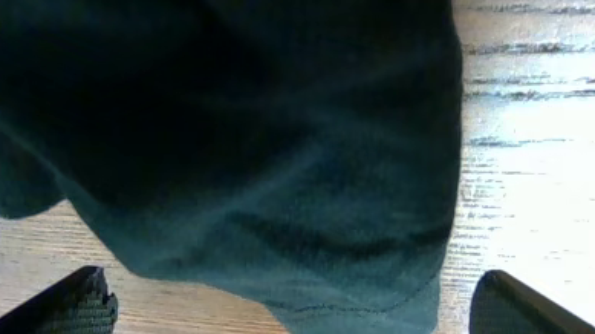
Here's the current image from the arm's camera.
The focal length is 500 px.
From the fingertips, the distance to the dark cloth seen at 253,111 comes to 0.04 m.
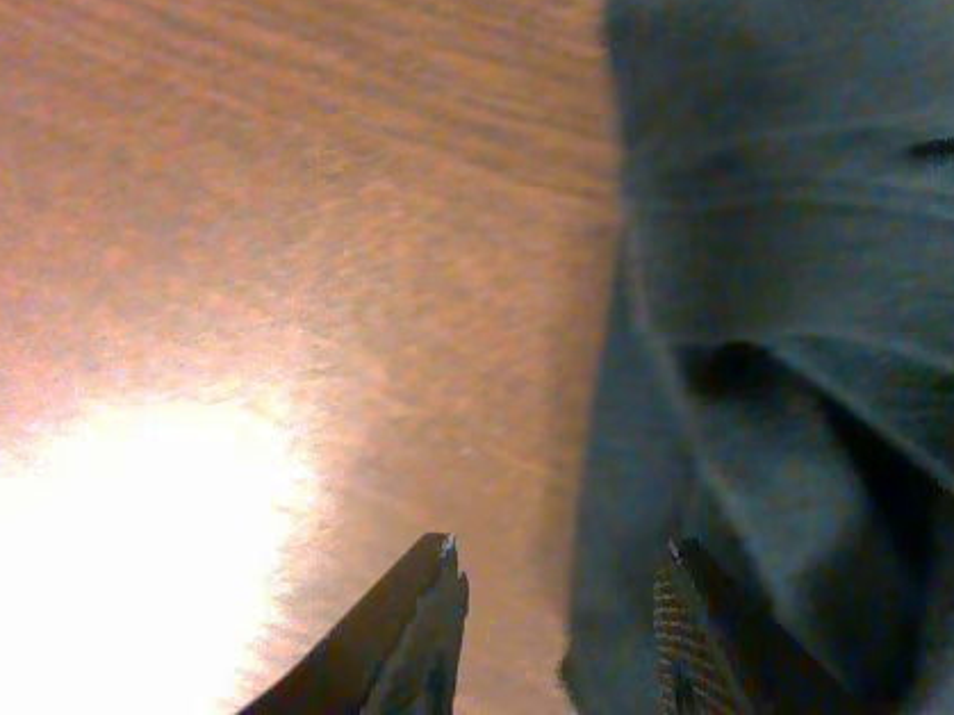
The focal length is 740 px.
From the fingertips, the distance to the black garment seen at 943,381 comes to 0.06 m.
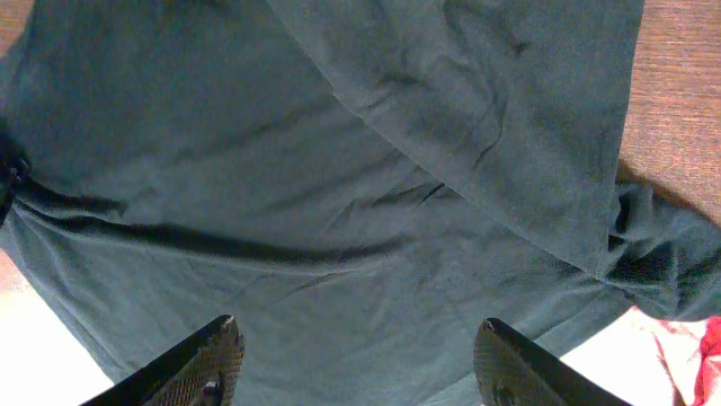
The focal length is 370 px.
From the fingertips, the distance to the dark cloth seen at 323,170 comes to 0.22 m.
